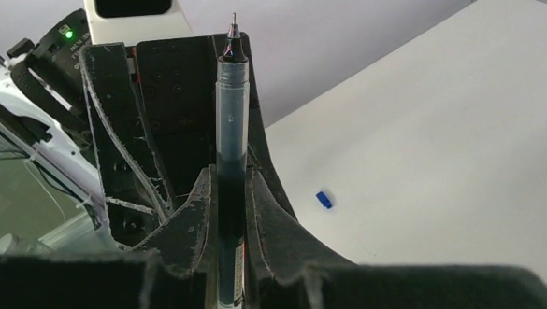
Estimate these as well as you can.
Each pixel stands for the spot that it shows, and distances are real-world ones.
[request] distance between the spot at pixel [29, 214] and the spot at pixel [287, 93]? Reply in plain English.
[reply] My estimate is 66.2 cm.
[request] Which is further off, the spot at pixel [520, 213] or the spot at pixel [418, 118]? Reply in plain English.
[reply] It would be the spot at pixel [418, 118].
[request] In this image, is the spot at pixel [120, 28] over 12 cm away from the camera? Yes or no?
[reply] Yes
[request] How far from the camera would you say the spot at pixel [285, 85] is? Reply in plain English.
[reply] It's roughly 91.0 cm from the lens.
